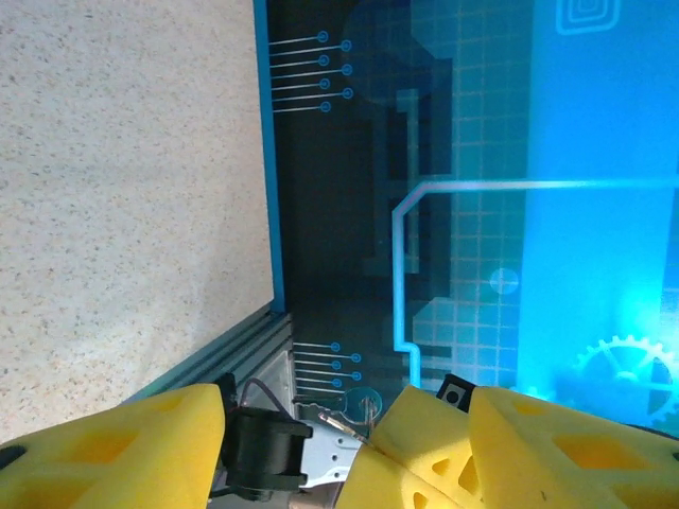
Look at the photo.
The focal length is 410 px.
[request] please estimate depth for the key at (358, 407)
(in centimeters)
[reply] About 77.9 cm.
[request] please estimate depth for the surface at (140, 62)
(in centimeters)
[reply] About 41.6 cm.
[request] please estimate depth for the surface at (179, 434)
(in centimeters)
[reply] About 7.1 cm.
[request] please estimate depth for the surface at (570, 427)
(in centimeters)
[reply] About 7.0 cm.
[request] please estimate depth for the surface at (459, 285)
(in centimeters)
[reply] About 68.3 cm.
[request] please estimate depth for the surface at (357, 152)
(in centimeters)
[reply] About 69.0 cm.
